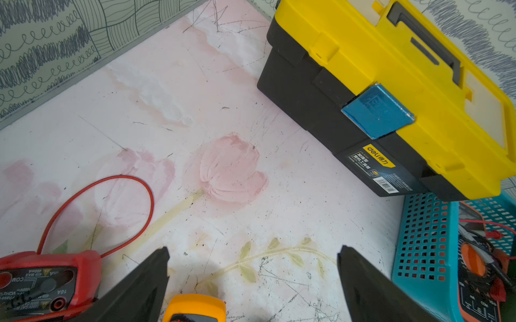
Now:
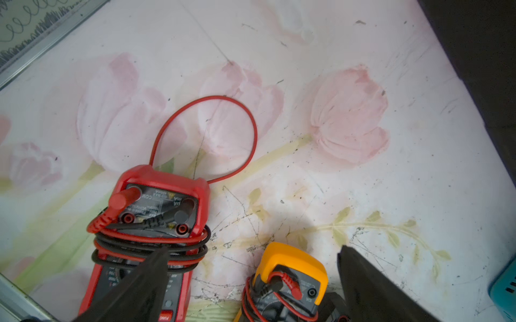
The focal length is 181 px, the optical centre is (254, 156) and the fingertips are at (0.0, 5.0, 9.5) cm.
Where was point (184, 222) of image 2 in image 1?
[59, 295]
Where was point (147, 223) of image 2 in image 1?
[10, 304]
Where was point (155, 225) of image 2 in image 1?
[20, 303]
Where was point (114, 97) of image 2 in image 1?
[5, 198]
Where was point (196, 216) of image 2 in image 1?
[75, 286]
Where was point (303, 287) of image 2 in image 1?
out of view
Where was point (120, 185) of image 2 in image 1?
out of view
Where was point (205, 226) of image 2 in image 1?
[95, 296]
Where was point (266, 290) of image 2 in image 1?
out of view
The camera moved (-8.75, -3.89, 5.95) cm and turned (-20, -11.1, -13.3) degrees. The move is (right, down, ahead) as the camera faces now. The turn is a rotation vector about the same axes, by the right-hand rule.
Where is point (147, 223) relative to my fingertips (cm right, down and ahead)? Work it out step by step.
Same point in image 1: (10, 304)
Lens distortion: small, but non-square pixels can throw off triangulation
Estimated depth: about 12.7 cm
Right of the camera: about -7.5 cm
Down from the camera: about 4.4 cm
From the fingertips = (right, down, depth) - fingertips = (-7.5, 4.4, 12.7) - (0.0, 5.0, 9.5) = (-7.5, -0.6, 3.2) cm
Would the fingertips close on that exact spot? no
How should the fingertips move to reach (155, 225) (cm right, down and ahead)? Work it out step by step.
Same point in image 1: (20, 303)
Lens distortion: small
Corrected for the turn = (20, 303) rotated by (20, 11.1, 13.3) degrees = (104, 168)
Disparity in y = 168 - 225 = -57 px
Pixels from centre = 168 - 156 = 12 px
Depth = (focal length * move down - pixels from centre * move ahead) / disparity = (181 * (-3.89) - 12 * 5.95) / (-57) = (-704.09 - 71.4) / (-57) = -775.49 / (-57) = 13.6 cm
Right of the camera: about -7.4 cm
Down from the camera: about 4.8 cm
From the fingertips = (right, down, depth) - fingertips = (-7.4, 4.8, 13.6) - (0.0, 5.0, 9.5) = (-7.4, -0.2, 4.1) cm
Would the fingertips close on that exact spot? no
